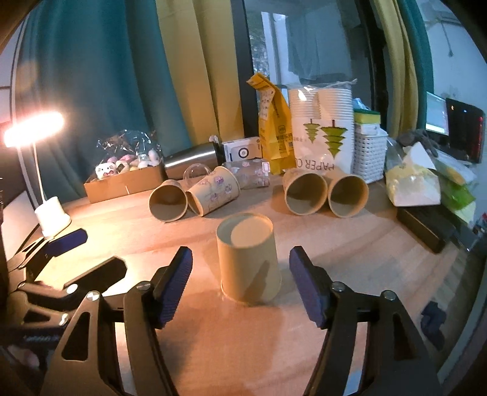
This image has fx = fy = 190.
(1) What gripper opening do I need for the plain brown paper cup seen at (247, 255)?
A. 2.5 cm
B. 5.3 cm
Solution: B
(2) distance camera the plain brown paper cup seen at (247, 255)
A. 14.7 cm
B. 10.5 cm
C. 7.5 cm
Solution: A
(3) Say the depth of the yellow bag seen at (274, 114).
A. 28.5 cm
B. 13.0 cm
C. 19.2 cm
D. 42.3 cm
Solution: D
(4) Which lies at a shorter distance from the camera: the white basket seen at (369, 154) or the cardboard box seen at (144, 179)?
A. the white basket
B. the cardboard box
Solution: A
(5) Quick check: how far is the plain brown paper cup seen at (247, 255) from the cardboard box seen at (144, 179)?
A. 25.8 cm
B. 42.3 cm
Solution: B
